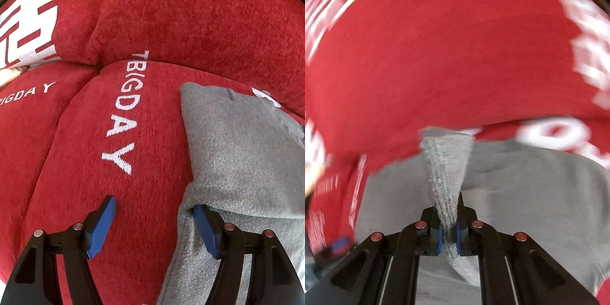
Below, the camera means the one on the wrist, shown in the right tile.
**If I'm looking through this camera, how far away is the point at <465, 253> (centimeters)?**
6.8 cm.

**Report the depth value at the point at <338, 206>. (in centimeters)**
About 32.8 cm.

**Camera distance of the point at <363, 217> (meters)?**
It's about 0.238 m away.

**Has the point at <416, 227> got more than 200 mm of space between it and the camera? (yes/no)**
no

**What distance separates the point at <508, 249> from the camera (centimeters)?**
6.2 cm.

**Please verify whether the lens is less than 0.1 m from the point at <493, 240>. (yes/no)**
yes

